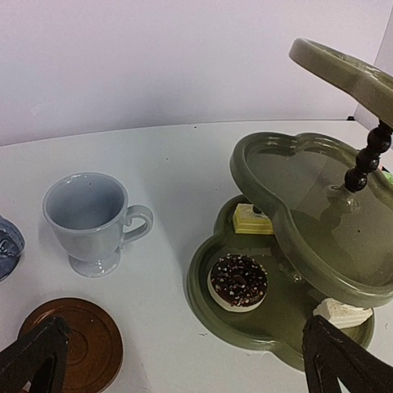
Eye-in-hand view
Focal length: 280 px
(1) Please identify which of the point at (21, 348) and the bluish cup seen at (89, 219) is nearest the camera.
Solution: point at (21, 348)
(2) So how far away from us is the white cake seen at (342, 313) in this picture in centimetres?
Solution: 24.8
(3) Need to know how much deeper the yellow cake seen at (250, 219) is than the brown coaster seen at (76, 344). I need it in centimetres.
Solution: 13.9
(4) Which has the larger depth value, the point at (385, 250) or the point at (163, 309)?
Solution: point at (163, 309)
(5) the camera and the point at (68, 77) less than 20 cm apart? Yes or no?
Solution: no
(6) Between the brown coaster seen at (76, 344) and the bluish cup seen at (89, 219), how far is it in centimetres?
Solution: 14.3
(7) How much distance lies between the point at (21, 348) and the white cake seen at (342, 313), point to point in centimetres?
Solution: 28.7
